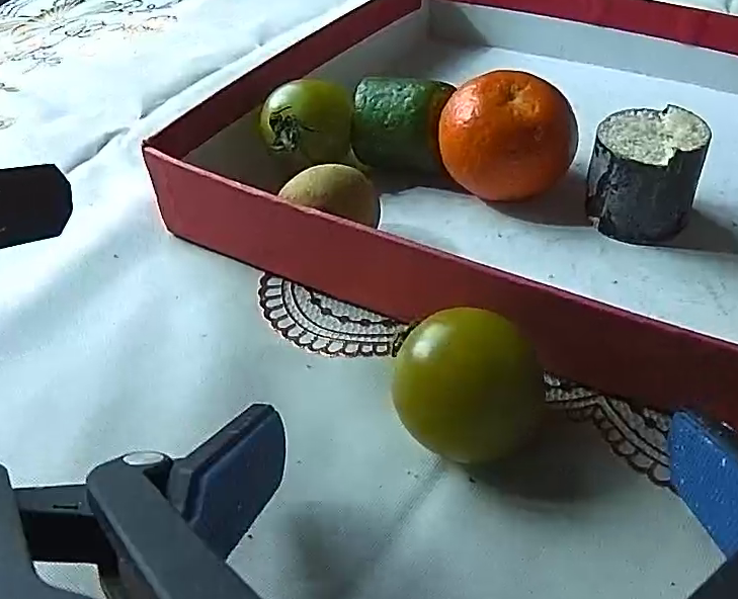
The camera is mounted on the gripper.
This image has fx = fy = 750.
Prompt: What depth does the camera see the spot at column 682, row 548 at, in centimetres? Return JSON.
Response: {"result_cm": 14}

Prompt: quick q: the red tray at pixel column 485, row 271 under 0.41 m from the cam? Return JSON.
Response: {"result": true}

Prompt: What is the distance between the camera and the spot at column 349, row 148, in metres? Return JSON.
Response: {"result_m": 0.25}

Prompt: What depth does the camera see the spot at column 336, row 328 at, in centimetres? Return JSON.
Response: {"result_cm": 21}

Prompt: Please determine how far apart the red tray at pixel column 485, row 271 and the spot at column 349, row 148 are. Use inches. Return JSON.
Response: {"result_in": 4}

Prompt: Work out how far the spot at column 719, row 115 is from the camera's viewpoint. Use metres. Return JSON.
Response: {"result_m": 0.27}

